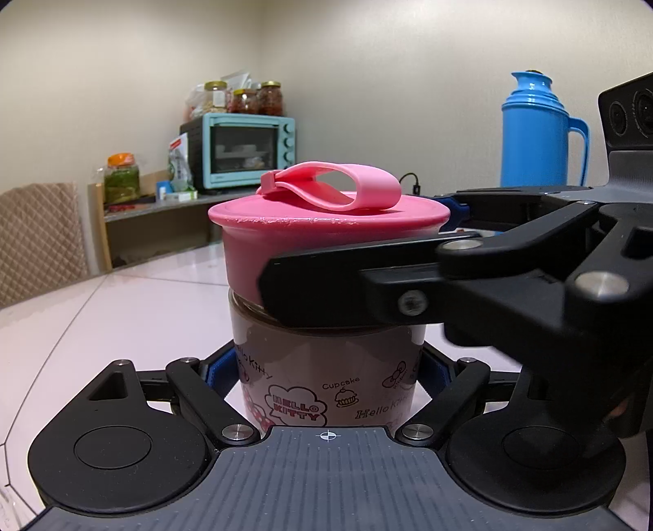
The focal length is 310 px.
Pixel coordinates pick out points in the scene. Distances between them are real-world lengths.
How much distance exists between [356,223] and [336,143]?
120.9 cm

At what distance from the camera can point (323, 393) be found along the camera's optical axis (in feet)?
0.296

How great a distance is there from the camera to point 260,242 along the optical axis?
0.082 metres

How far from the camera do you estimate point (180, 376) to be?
8.3 cm

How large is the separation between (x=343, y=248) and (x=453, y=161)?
100.4 centimetres

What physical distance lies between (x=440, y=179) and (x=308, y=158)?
588 mm

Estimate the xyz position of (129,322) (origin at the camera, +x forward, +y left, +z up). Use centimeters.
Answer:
(28.9, 22.4, -5.8)

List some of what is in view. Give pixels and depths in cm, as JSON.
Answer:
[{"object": "teal oven", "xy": [245, 150], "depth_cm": 114.2}, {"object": "wide pink cap", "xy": [326, 233], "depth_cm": 7.8}, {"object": "table", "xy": [123, 311], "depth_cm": 31.2}, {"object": "brown Hello Kitty bottle", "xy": [326, 367], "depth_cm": 8.7}, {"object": "blue thermos", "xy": [535, 135], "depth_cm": 35.6}]

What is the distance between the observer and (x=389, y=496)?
0.044m

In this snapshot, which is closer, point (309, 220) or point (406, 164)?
point (309, 220)

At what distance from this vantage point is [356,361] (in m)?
0.087

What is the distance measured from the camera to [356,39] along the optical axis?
38.19 inches

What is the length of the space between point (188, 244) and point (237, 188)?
0.341 m

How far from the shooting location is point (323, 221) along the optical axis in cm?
7.7

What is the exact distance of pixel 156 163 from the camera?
1066 millimetres

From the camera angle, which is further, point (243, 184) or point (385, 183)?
point (243, 184)

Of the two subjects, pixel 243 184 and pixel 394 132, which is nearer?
pixel 394 132

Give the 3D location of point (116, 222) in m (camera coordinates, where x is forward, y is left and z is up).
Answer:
(0.944, 0.803, 0.179)
